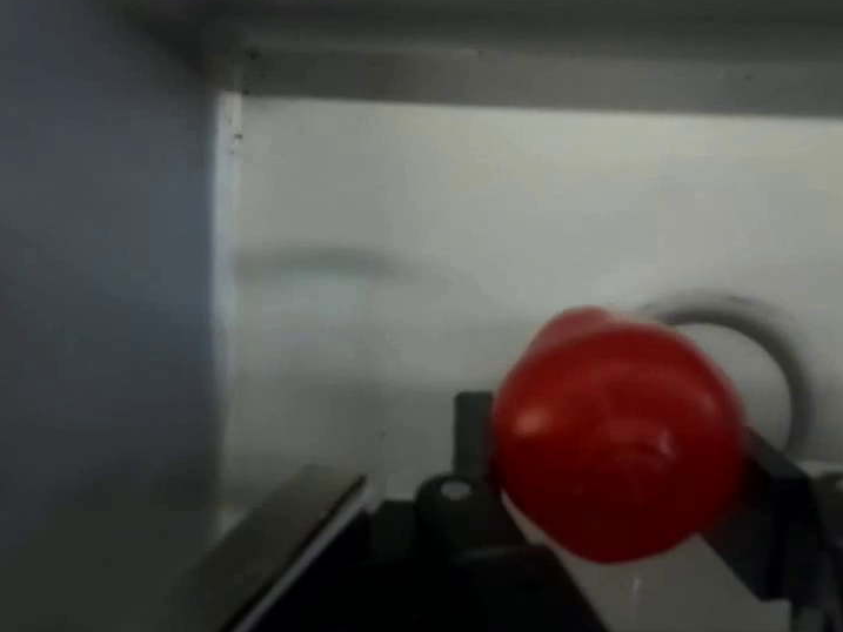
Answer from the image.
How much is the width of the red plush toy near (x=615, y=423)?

Around 4.0 cm.

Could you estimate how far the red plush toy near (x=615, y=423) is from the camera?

Around 12.9 cm.

